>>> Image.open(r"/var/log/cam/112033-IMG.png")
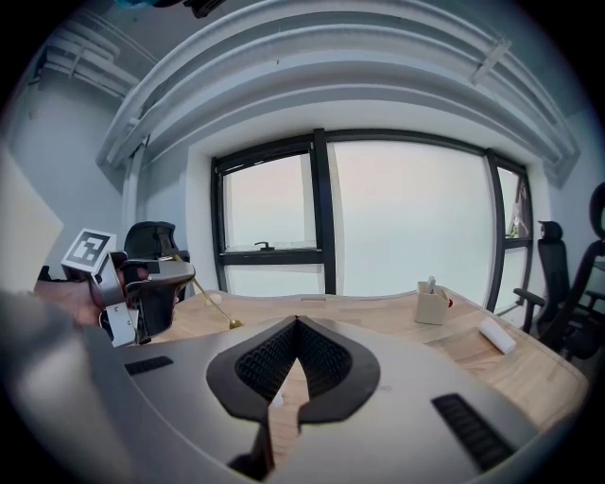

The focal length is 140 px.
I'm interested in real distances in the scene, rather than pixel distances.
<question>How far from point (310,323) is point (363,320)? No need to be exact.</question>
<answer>~43 centimeters</answer>
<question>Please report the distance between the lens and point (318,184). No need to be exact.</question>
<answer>~87 centimeters</answer>
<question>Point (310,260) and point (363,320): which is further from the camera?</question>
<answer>point (310,260)</answer>
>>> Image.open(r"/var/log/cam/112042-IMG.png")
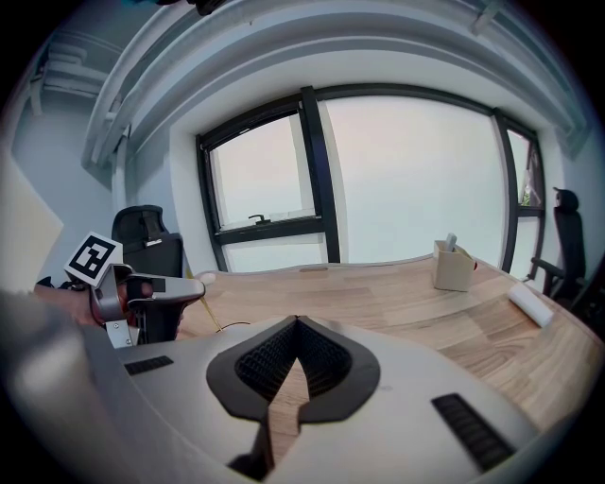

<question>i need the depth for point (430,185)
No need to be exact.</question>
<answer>~68 centimeters</answer>
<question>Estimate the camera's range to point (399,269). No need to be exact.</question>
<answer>~43 centimeters</answer>
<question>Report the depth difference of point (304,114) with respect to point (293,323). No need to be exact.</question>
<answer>~58 centimeters</answer>
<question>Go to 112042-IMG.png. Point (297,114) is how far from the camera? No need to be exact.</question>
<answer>~72 centimeters</answer>
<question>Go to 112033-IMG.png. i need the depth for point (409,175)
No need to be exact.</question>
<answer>~81 centimeters</answer>
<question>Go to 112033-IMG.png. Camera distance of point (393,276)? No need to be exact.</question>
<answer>~88 centimeters</answer>
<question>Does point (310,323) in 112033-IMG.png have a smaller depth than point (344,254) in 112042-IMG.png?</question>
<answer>yes</answer>
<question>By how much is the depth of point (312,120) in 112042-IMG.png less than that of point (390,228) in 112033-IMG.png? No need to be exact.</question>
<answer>21 centimeters</answer>
